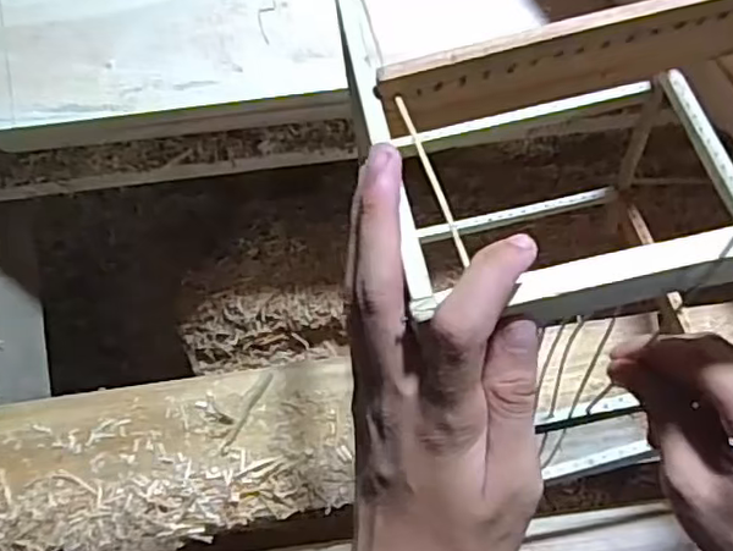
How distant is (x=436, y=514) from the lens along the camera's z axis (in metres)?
0.27

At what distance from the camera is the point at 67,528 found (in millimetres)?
574

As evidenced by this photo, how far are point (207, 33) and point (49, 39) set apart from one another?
0.376 feet

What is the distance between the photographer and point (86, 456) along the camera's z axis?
0.58 metres

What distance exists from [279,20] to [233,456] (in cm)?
33.6

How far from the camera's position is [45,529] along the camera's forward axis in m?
0.58

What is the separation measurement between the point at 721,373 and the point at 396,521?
0.14 meters

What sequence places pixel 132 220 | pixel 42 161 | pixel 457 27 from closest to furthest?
pixel 457 27, pixel 42 161, pixel 132 220

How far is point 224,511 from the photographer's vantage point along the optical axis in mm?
569

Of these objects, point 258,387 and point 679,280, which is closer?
point 679,280

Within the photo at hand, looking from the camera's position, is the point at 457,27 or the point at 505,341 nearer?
the point at 505,341

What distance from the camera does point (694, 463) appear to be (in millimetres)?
313

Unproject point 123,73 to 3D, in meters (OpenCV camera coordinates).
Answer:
(-0.179, -0.149, 0.550)

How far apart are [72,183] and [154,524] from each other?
297mm

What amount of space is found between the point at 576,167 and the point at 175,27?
478 millimetres

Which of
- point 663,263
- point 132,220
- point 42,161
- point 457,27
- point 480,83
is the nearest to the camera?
point 663,263

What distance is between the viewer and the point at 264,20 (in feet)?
1.81

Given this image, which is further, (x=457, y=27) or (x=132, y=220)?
(x=132, y=220)

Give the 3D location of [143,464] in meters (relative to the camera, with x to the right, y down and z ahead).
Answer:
(-0.174, 0.148, 0.580)

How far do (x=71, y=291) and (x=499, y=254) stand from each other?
111.3 cm

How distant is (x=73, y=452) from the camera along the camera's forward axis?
1.921 feet

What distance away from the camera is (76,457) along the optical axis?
1.916 feet

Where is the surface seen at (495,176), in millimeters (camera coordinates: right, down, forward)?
(151, -116, 856)
